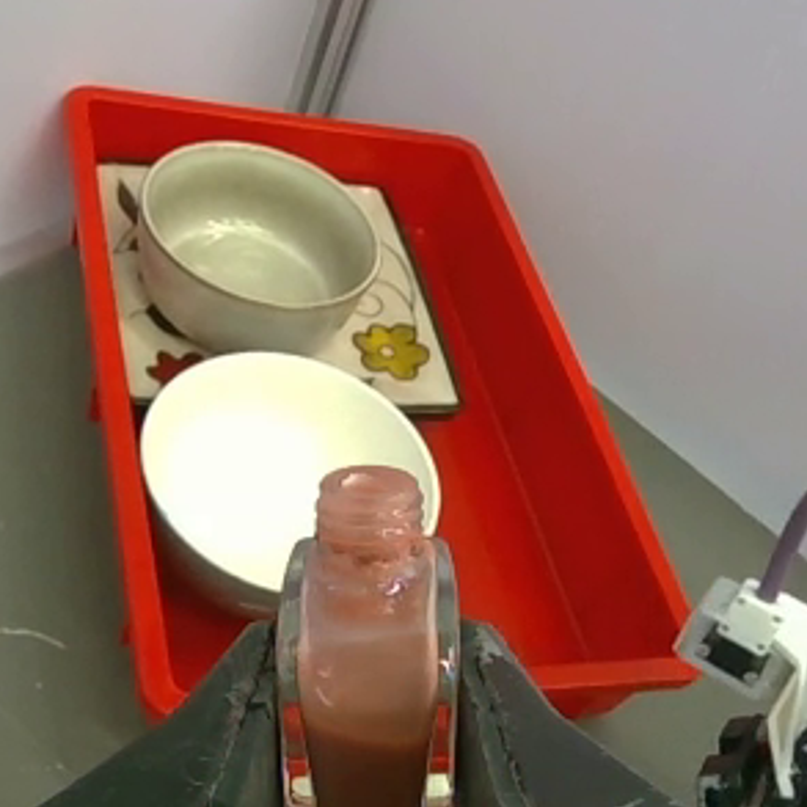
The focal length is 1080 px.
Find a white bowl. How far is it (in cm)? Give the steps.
Location: (254, 246)
Opposite edges: (139, 249), (378, 249)
Size in the image = 378 - 139 = 239 px
Physical size ≈ 14.6 cm
Depth = focal length · physical size / size in the image = 1080 · 14.6 / 239 = 66.0 cm
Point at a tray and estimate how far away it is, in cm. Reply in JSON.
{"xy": [560, 563], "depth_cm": 65.3}
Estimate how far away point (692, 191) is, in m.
0.714
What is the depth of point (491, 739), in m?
0.103
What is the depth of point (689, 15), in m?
0.663
